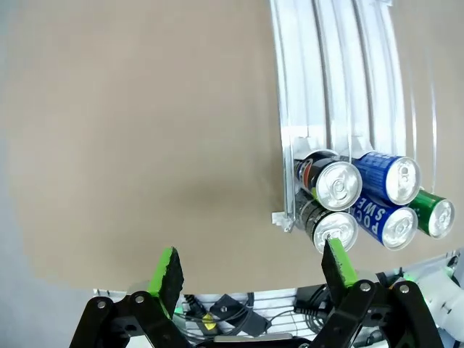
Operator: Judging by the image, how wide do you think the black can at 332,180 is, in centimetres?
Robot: 4.8
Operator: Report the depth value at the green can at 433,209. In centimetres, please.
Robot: 24.6
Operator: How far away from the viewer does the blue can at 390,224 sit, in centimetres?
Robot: 24.7
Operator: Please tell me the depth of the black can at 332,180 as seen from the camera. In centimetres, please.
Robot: 25.6
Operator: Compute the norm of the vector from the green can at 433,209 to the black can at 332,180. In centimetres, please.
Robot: 14.3
